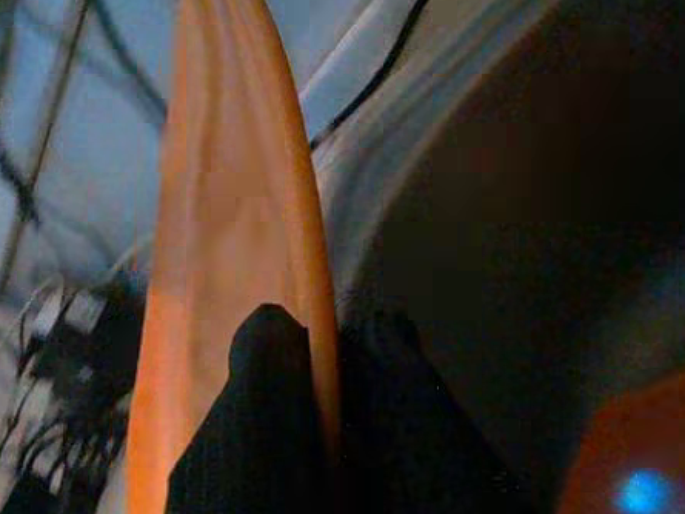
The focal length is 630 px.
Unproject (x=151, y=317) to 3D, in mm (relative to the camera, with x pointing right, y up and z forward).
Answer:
(-75, -24, 233)

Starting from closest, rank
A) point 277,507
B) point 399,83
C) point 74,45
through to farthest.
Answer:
point 277,507, point 399,83, point 74,45

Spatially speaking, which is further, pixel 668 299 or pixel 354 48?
pixel 354 48

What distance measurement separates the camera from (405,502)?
0.062 metres

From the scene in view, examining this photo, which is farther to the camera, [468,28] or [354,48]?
[354,48]

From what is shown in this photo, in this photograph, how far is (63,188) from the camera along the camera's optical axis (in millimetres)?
591

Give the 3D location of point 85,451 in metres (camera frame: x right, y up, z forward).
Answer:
(-0.262, -0.198, 0.594)

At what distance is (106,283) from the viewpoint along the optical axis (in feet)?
2.346

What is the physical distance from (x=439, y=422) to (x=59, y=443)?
0.658 metres

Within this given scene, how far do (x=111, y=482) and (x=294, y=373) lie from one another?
0.535m

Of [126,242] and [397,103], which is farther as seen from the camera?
[126,242]

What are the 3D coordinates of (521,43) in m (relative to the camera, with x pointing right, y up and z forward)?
(0.079, 0.096, 0.291)

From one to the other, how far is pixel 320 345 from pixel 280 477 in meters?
0.023

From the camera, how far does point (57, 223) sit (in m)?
0.653

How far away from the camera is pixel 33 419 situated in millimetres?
670

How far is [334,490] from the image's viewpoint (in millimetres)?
71

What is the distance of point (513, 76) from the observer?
299mm

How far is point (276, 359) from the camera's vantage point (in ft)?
0.250

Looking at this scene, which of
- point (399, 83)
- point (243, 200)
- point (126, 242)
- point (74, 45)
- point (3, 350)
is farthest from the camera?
point (3, 350)

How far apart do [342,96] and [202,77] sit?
0.830 feet

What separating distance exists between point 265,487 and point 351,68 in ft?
1.291

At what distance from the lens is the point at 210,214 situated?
0.637ft

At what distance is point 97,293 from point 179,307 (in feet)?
1.775
